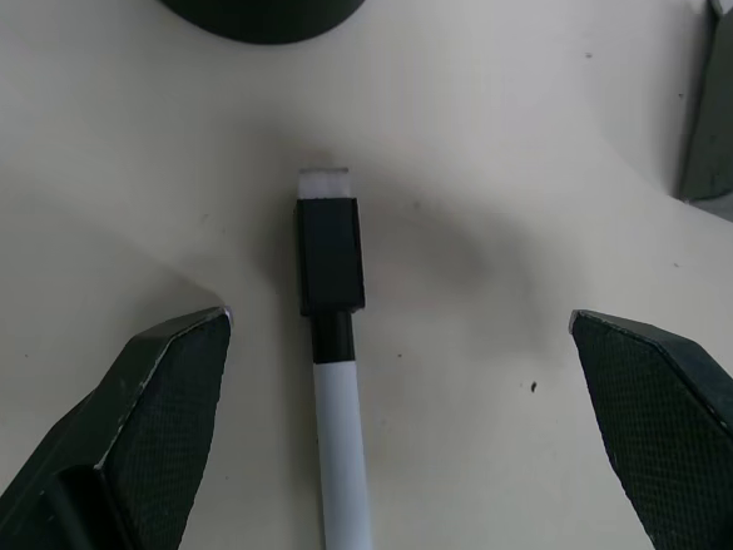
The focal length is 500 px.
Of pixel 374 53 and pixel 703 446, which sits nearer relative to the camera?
pixel 703 446

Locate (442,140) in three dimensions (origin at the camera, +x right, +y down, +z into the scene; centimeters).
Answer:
(1.8, -3.2, 11.9)

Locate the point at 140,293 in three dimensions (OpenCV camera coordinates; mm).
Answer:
(-45, 4, 98)

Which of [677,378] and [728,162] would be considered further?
[728,162]

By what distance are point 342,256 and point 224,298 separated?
2.6 centimetres

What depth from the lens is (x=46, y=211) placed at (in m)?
0.097

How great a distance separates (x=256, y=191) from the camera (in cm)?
10.6

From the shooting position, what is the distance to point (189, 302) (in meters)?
0.100

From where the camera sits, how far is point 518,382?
11.4 cm

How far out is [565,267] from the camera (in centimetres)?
12.2

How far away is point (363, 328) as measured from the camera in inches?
4.23

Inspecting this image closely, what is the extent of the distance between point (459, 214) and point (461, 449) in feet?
0.175

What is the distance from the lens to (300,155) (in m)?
0.109

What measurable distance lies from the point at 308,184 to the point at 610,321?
0.065 meters

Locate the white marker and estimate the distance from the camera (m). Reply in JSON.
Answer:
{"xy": [337, 414], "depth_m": 0.101}

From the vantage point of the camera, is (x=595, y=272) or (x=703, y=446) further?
(x=595, y=272)

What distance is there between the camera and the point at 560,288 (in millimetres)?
120

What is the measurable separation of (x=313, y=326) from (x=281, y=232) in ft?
0.071
